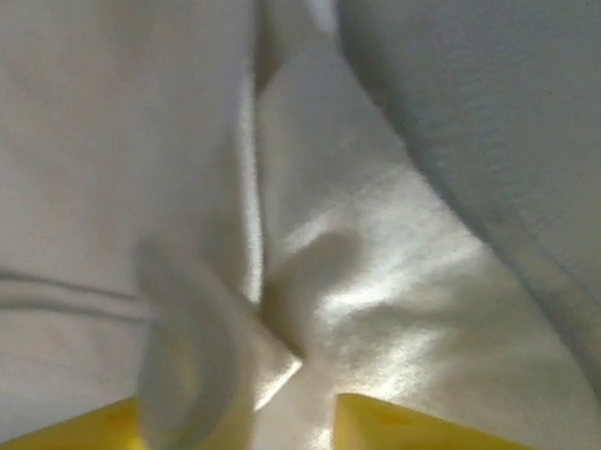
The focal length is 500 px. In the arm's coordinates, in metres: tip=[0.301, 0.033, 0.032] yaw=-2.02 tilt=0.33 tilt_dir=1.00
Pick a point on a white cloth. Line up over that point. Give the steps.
White cloth: pixel (54, 87)
Where the gripper would land: (265, 384)
Gap right in the picture ≈ -0.049 m
Gap up in the picture ≈ 0.056 m
Picture right, in the arm's axes = (cos(yaw), sin(yaw)) = (cos(-2.02), sin(-2.02)) = (-0.434, -0.901)
Picture up, in the arm's axes = (-sin(yaw), cos(yaw)) = (0.901, -0.434)
Move = gap right × picture right + gap up × picture up = -0.049 × (-0.434, -0.901) + 0.056 × (0.901, -0.434) = (0.072, 0.020) m
New position = tip + move = (0.301, 0.033) + (0.072, 0.020) = (0.373, 0.053) m
Length of the move = √(0.072² + 0.020²) = 0.075 m
Lined up to begin with (within 0.02 m)? 0.075 ≥ 0.02, so no
